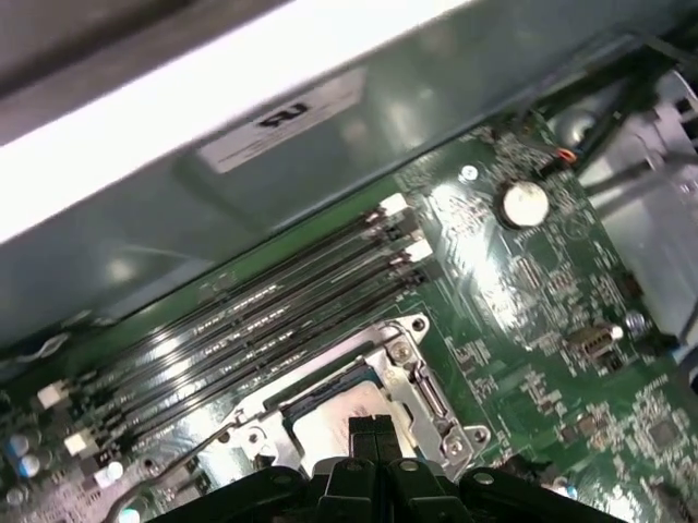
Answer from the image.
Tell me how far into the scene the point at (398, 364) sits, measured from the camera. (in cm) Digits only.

18.2

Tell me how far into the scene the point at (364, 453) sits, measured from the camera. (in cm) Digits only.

12.8

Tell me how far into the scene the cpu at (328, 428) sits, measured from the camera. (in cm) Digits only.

17.5

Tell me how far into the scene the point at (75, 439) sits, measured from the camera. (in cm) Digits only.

15.8

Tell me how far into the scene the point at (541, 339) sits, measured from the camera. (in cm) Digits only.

19.1

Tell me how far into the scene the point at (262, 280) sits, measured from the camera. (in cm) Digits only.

18.0

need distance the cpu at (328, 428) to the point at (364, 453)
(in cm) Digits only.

5.0

